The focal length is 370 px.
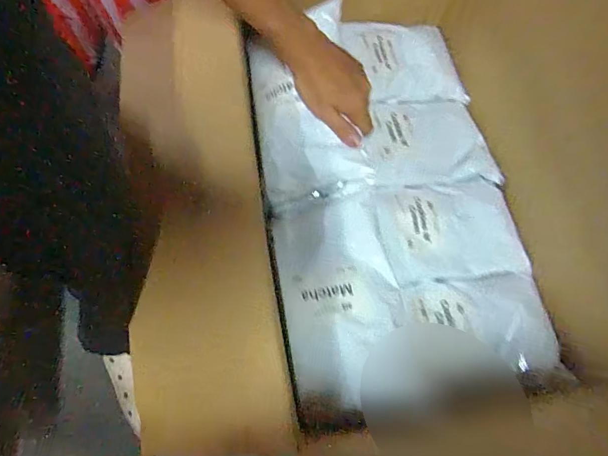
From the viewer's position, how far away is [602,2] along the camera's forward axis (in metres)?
0.50

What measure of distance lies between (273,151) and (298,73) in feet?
0.34

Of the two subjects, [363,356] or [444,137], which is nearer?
[363,356]

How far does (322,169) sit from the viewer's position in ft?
1.55

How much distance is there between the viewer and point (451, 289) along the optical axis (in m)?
0.48

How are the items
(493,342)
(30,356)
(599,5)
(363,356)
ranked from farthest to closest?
1. (30,356)
2. (599,5)
3. (493,342)
4. (363,356)

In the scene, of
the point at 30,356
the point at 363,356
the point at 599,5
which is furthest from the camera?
the point at 30,356

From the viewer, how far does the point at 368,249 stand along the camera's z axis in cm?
44.7

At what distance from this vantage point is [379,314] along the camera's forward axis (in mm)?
419

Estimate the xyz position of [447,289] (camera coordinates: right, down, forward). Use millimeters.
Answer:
(180, 77, 482)

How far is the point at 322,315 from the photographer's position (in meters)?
0.42

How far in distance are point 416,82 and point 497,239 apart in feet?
0.86

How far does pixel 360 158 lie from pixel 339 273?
0.472 ft

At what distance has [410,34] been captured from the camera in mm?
602

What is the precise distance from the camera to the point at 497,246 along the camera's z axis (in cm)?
51.2

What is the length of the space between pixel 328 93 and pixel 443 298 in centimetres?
28.9

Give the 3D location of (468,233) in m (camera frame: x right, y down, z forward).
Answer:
(0.220, 0.007, 0.517)

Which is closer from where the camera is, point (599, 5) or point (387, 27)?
point (599, 5)

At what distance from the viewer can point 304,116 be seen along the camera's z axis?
0.49m

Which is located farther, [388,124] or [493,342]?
[388,124]

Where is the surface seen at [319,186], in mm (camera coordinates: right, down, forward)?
(20, -53, 484)

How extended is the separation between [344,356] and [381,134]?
30.7 centimetres

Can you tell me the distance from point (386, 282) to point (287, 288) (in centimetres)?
11.4
